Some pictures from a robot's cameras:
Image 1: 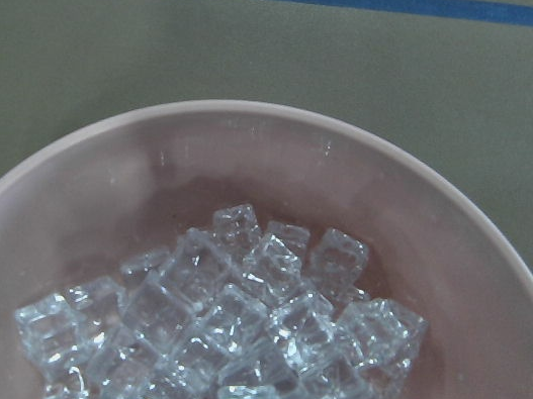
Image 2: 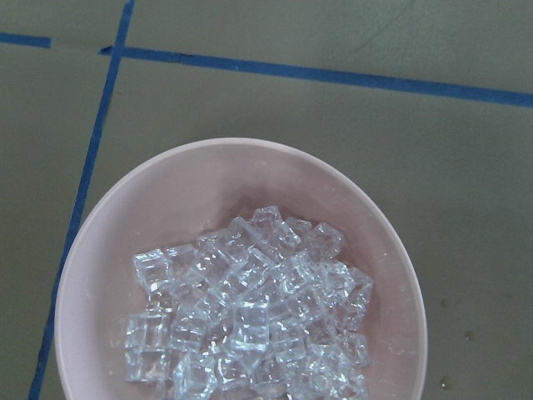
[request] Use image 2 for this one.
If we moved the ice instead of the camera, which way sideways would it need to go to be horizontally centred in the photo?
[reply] right
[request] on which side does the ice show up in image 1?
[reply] left
